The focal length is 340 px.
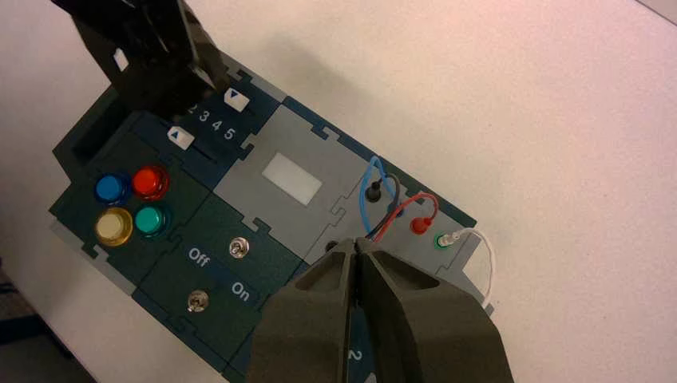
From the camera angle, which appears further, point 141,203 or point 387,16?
point 387,16

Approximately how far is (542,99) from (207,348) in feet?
1.414

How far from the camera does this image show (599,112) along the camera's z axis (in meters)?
0.387

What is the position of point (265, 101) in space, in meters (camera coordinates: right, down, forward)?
(-0.065, -0.080, 0.307)

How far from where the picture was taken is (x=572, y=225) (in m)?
0.362

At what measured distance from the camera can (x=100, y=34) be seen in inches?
7.69

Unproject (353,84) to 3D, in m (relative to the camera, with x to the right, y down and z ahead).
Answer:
(0.019, -0.125, 0.403)

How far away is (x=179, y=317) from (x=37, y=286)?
8.74 inches

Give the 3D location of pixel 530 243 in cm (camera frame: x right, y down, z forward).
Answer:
(20.6, 5.8, 36.0)

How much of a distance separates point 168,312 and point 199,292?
30 mm

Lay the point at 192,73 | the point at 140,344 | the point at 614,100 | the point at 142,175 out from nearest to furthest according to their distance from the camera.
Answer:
1. the point at 192,73
2. the point at 142,175
3. the point at 140,344
4. the point at 614,100

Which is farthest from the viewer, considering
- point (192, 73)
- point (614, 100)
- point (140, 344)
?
point (614, 100)

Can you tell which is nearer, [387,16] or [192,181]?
[192,181]

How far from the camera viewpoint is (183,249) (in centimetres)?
28.4

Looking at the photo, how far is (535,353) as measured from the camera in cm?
33.7

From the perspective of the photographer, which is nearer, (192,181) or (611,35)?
(192,181)

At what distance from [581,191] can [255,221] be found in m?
0.348

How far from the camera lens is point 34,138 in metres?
0.404

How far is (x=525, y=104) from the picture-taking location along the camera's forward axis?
0.391 m

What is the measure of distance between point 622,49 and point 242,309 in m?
0.511

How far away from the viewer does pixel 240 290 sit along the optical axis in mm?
276

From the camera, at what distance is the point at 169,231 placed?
0.941ft

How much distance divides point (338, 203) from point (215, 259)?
11.3 centimetres
